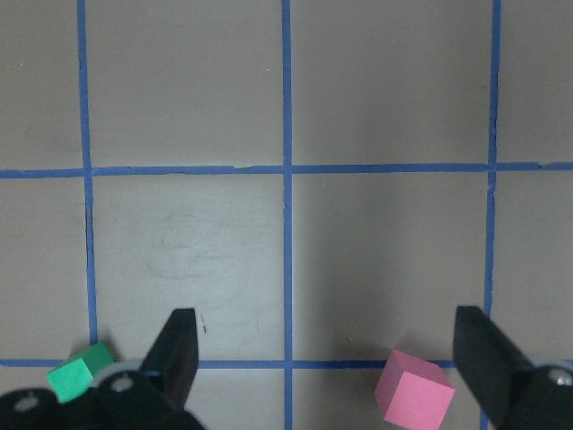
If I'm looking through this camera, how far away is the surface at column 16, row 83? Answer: approx. 508 millimeters
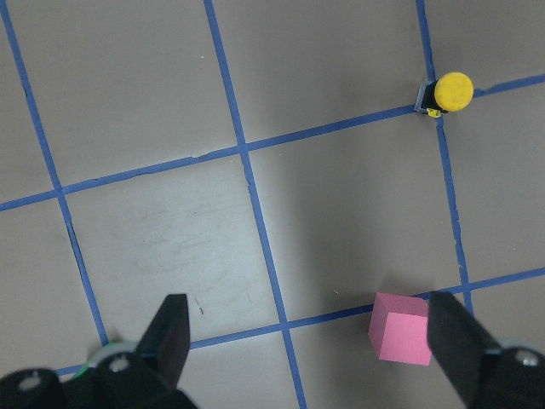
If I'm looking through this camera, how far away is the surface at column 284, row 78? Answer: approx. 474 millimeters
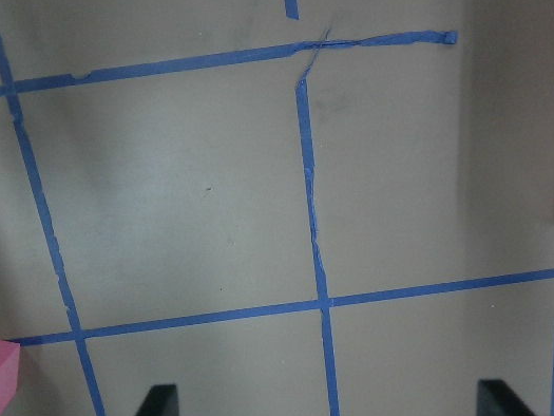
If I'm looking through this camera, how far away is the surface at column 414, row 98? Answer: approx. 423 millimeters
